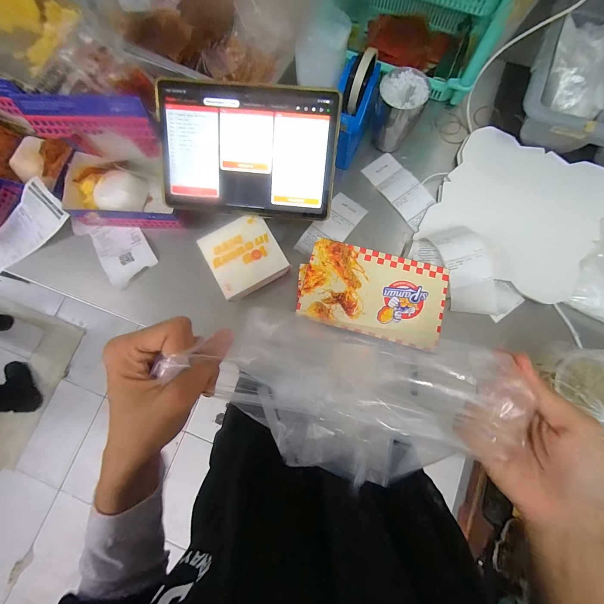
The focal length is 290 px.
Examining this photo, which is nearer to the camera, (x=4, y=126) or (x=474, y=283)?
(x=474, y=283)

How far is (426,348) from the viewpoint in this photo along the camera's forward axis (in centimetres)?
34.0

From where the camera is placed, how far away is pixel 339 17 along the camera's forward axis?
447mm

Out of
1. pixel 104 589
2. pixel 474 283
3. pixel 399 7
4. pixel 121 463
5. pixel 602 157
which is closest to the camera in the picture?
pixel 121 463

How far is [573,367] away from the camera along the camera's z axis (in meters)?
0.34

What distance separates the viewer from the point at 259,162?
419 mm

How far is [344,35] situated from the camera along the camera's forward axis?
464 mm

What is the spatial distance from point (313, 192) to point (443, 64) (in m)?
0.40

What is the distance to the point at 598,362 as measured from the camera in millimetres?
335

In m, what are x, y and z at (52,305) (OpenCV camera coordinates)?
(-1.263, 0.016, 1.453)

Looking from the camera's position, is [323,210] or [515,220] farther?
[515,220]

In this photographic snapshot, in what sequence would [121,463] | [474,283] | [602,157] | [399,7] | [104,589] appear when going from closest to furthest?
[121,463] < [104,589] < [474,283] < [602,157] < [399,7]

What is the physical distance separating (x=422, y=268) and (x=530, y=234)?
259mm

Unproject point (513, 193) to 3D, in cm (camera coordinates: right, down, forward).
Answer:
(36.4, -18.8, 49.5)

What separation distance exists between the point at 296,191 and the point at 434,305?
25.1cm

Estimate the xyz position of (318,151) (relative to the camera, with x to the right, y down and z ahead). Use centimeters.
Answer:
(2.4, -21.4, 40.8)

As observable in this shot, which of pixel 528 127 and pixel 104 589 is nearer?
pixel 104 589

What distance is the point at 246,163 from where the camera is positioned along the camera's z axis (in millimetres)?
420

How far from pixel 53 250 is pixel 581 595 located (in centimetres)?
77.7

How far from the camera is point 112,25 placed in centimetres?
52.4

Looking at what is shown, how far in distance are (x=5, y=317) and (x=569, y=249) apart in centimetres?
217.0

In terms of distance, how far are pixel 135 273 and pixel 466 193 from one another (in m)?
0.58

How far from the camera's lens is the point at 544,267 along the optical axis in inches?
18.20
